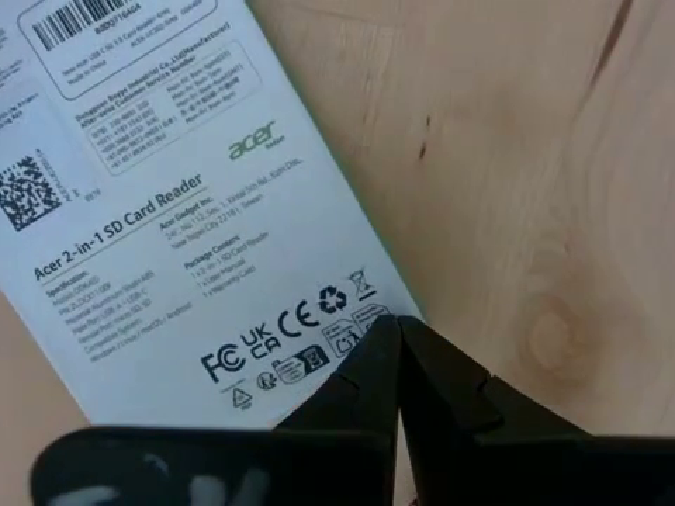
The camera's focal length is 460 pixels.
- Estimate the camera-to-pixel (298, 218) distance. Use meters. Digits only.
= 0.099
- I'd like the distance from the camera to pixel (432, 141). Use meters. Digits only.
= 0.108
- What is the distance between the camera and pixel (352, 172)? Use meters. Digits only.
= 0.110
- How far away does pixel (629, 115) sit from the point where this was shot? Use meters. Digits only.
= 0.105
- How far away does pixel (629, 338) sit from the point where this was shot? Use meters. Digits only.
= 0.112
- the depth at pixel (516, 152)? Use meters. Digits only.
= 0.107
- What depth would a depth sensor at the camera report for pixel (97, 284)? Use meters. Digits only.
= 0.100
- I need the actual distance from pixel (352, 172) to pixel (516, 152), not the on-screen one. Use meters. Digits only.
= 0.039
